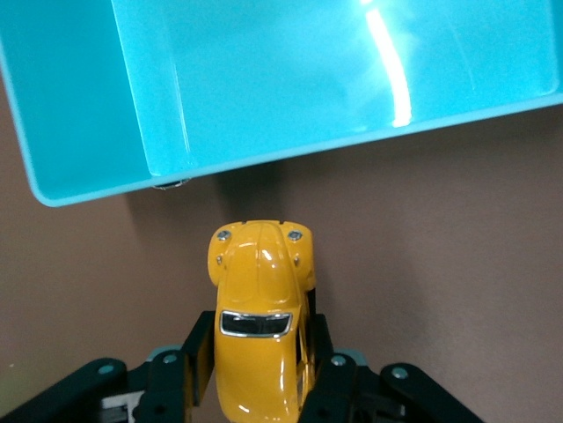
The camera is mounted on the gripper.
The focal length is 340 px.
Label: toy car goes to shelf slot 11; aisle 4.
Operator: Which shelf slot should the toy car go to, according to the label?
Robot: The toy car should go to shelf slot 11.
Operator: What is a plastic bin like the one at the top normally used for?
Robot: Storing or holding things
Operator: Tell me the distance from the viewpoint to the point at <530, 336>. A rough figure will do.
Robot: 238 mm.
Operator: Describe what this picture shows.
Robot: A black gripper holds a yellow toy car over a brown surface, next to an empty-looking bright blue plastic bin.
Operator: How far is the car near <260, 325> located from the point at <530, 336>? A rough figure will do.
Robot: 214 mm.
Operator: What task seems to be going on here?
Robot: The gripper seems to be moving a toy car to or from the bin.
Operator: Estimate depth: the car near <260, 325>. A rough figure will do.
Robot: 133 mm.
